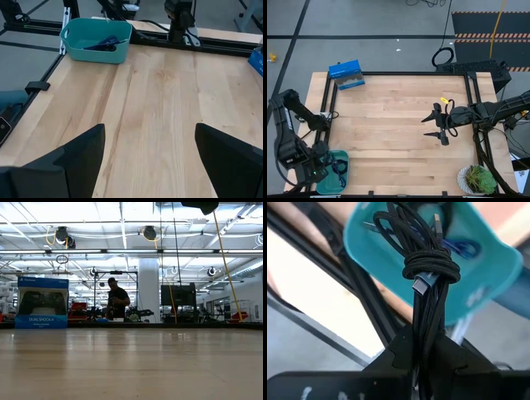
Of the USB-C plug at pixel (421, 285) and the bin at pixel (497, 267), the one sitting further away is the bin.
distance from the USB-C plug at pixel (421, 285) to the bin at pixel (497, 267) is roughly 22.8cm
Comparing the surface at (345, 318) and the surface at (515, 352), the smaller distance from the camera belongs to the surface at (345, 318).
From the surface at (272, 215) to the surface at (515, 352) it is 163.6cm.
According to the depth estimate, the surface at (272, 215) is 27.2cm from the camera.
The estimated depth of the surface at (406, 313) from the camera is 39.3cm.
